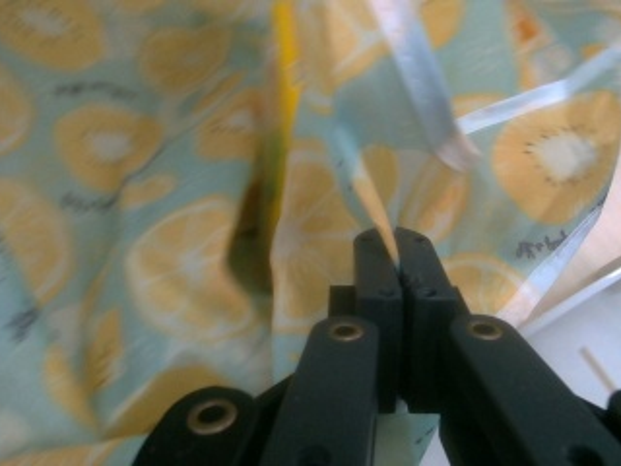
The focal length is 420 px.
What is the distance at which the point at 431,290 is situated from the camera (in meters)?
0.08

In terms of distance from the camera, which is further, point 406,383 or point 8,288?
point 8,288

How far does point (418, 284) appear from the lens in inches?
3.19

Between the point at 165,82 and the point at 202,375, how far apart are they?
0.14 m

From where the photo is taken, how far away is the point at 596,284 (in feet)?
0.64

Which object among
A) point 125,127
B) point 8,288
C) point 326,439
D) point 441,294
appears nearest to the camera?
point 326,439

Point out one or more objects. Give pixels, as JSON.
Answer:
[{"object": "bag cloth", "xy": [132, 224]}]

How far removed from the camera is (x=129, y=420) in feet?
0.48

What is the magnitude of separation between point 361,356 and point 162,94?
186 mm

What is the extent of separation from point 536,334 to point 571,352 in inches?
0.86

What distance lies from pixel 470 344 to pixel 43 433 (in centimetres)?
14.8

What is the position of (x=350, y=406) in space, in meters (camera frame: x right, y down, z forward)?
(0.005, 0.022, 0.053)

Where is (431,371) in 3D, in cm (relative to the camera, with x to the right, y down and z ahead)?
(2.2, 2.6, 7.6)

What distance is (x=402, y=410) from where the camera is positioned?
0.08 m

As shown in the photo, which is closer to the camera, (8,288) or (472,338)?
(472,338)

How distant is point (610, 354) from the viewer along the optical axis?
22.0 cm

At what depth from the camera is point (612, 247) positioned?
0.26 meters

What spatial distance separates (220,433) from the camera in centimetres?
5.5
